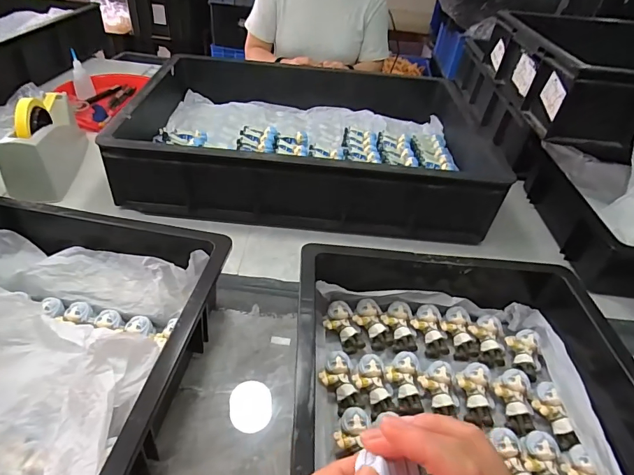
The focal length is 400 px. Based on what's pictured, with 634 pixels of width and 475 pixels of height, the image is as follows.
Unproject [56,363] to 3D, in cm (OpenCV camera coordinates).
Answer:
(-23.6, 11.5, 35.1)

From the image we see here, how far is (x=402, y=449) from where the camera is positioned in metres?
0.19

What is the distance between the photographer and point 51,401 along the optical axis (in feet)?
1.11

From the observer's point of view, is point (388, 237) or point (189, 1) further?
point (189, 1)

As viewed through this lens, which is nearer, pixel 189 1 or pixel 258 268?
pixel 258 268

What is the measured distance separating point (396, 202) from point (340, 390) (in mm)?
296

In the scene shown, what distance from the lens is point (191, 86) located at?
0.83m

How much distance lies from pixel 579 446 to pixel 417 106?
2.266ft

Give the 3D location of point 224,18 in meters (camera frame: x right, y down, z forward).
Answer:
(-0.496, -1.173, 2.123)

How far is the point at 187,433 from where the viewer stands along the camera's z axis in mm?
372

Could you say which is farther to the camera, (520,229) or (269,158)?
(520,229)

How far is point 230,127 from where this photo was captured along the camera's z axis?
0.77 meters

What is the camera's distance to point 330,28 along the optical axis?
113.4 centimetres

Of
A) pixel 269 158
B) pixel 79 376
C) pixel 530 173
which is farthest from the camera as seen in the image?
pixel 530 173

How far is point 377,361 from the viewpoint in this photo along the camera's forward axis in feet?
1.40

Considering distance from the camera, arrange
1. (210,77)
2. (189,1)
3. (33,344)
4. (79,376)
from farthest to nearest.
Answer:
(189,1)
(210,77)
(33,344)
(79,376)

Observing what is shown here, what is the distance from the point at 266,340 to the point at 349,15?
1009mm

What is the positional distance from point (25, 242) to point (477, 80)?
3.338ft

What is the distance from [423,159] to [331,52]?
61.7cm

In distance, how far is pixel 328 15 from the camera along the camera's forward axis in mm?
1114

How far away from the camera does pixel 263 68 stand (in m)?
0.87

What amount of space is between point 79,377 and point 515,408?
16.05 inches

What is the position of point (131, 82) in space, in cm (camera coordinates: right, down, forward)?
(-45.3, -37.6, 95.0)
